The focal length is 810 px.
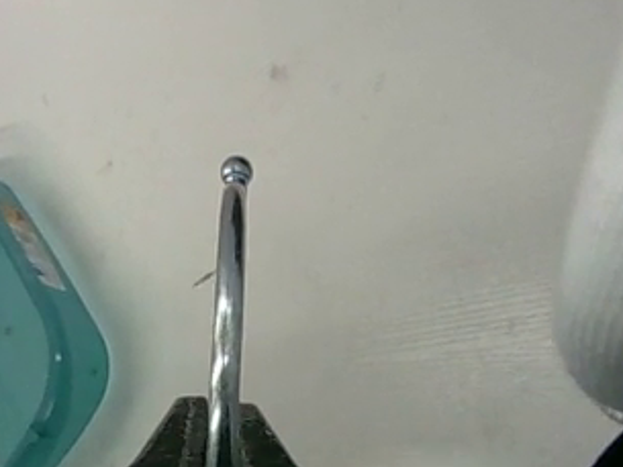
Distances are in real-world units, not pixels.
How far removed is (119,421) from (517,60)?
421 millimetres

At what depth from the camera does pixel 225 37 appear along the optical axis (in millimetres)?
685

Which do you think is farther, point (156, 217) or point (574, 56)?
point (156, 217)

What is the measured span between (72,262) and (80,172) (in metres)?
0.087

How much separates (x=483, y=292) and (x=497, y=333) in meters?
0.027

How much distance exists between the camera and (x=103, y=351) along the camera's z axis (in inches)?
26.80

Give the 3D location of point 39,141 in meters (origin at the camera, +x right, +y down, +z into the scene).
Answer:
(-0.278, -0.094, 0.808)

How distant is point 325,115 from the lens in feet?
2.008

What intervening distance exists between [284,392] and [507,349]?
0.547 feet

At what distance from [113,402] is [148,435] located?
0.166ft

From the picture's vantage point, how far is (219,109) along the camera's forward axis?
674 millimetres

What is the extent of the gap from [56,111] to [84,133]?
2.24 inches

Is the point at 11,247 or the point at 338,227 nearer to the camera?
the point at 338,227

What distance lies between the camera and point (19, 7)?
34.30 inches

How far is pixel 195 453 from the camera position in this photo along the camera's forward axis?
121 millimetres

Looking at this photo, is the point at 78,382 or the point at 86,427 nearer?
the point at 78,382

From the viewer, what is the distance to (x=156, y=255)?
682 millimetres

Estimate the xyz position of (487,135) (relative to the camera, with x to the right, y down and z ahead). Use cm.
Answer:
(11.1, -6.2, 53.8)

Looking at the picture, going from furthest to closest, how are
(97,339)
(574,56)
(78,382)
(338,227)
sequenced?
1. (97,339)
2. (78,382)
3. (338,227)
4. (574,56)

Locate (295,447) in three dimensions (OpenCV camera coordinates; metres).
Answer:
(-0.012, 0.154, 0.569)

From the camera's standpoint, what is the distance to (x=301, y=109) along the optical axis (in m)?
0.625

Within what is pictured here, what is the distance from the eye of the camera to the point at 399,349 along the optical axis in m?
0.540

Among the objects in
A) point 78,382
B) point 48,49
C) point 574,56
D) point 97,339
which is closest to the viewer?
point 574,56
